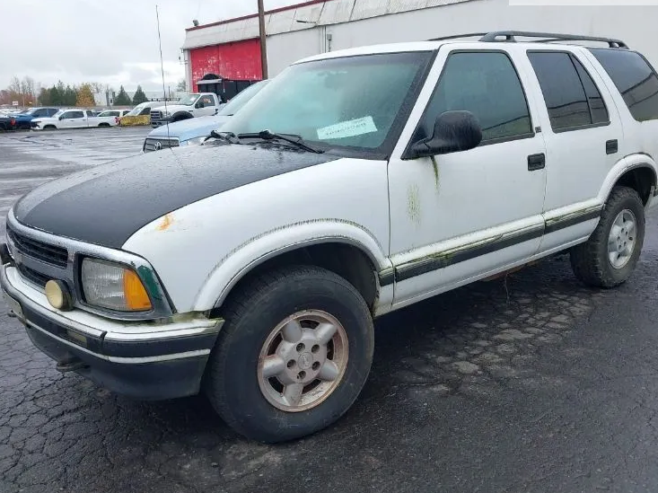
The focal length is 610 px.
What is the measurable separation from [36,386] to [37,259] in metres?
1.06

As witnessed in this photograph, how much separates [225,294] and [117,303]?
1.41ft

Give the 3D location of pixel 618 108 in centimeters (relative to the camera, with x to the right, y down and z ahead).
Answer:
(215, -103, 451)

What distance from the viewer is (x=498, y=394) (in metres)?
3.27

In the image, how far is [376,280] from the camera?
122 inches

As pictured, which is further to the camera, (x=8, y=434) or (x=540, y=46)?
(x=540, y=46)

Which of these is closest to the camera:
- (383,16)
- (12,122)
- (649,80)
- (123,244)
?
(123,244)

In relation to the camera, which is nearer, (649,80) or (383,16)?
(649,80)

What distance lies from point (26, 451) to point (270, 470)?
117cm

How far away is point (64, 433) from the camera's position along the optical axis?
9.93ft

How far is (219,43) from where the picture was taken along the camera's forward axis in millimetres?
37883

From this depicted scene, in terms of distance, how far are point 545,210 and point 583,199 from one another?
487mm

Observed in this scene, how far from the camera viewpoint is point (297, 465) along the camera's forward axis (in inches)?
107

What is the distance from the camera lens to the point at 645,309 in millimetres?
4446

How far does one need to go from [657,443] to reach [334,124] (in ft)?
7.33

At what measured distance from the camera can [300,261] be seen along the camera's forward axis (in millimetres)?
2980

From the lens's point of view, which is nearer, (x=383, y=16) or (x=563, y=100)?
(x=563, y=100)

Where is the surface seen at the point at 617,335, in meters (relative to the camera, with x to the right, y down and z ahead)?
(1.89, 0.58, 3.99)

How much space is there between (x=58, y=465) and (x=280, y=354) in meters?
1.10

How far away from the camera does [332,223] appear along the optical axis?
9.25 ft

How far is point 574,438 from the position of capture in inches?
112

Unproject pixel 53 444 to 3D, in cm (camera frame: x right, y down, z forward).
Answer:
(-130, 93, 293)

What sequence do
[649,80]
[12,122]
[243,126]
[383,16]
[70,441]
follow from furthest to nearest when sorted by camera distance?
[12,122]
[383,16]
[649,80]
[243,126]
[70,441]
